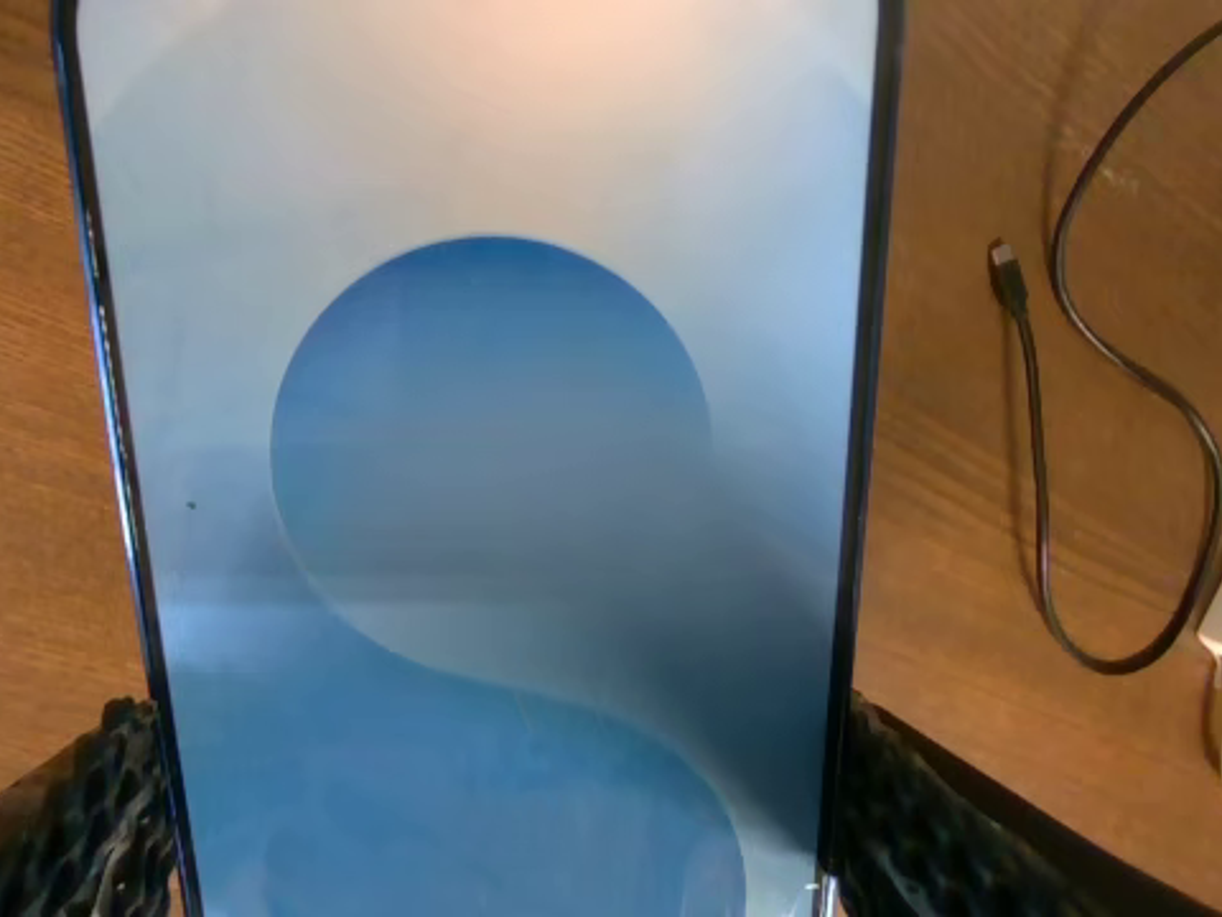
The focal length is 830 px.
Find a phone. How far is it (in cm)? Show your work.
Position in the image: (487, 225)
Endpoints: (115, 458), (866, 458)
Span in the image = 866 - 115 = 751 px
Actual span ≈ 8.2 cm
Depth = focal length · actual span / span in the image = 830 · 8.2 / 751 = 9.1 cm
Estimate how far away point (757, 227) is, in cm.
8.4
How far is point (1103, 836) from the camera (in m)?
0.450
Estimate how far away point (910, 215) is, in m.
0.339
